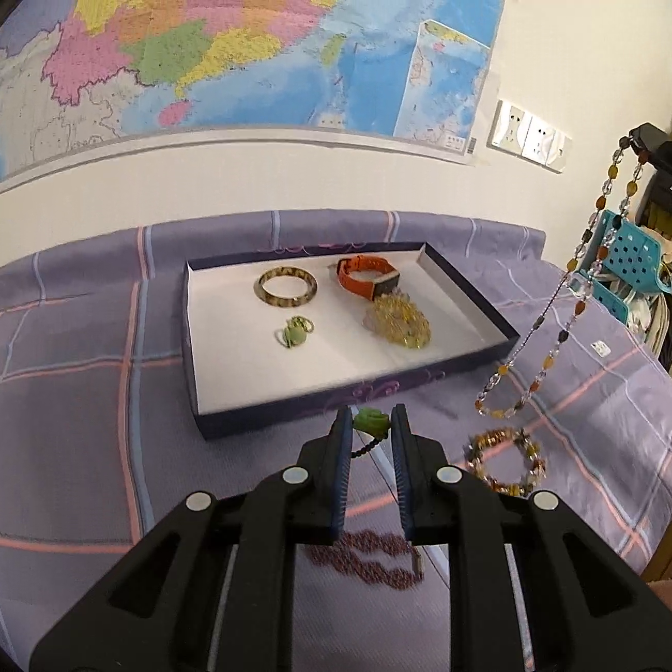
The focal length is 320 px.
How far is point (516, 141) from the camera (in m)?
0.442
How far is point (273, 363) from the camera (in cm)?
24.8
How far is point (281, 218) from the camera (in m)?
0.372
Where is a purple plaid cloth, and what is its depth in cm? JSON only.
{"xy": [102, 407], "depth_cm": 17.1}
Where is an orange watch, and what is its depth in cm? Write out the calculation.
Pixel: (386, 283)
Edges: (338, 262), (396, 287)
Size in the image = sqrt((396 - 338)**2 + (287 - 262)**2) = 63 px
True size ~ 7.1 cm
Distance from the camera = focal length * true size / size in the image = 320 * 7.1 / 63 = 36.1 cm
